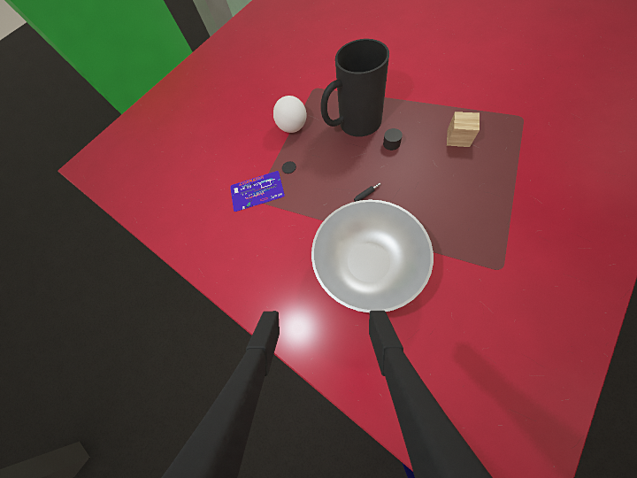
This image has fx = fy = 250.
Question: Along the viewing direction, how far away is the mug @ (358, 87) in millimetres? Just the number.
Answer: 343

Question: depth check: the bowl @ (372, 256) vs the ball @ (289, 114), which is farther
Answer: ball

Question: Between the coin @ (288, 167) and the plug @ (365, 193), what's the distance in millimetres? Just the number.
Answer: 139

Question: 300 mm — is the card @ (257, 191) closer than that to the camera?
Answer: No

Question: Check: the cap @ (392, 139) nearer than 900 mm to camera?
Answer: Yes

